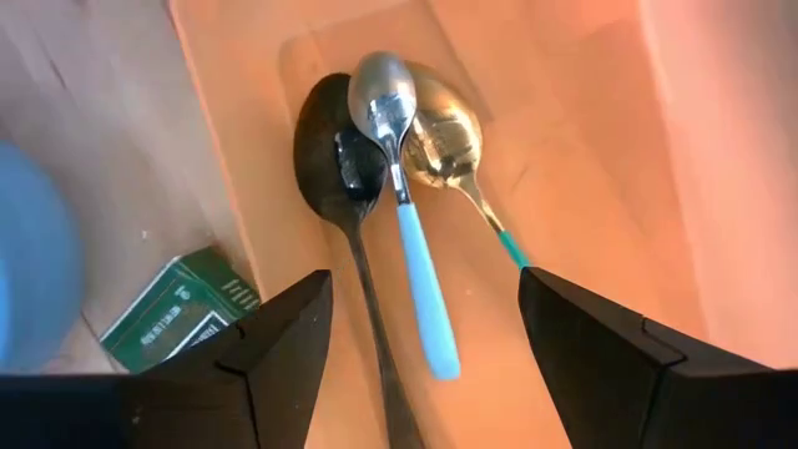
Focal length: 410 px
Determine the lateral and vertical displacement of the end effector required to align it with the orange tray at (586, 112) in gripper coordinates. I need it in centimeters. Move the gripper 7.7 cm right and 3.7 cm up.
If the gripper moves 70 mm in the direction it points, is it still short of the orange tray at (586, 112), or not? Yes
